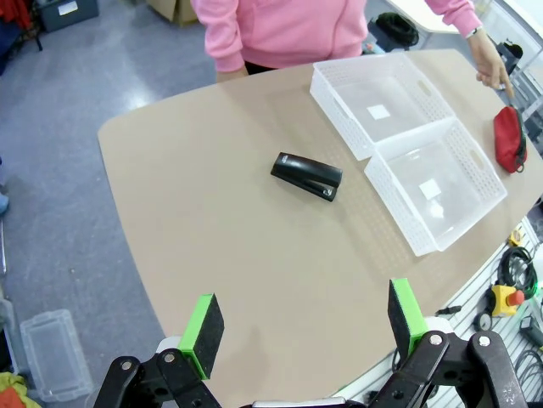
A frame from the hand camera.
Input: how long the black stapler is, in cm? Number only.
Output: 11.0
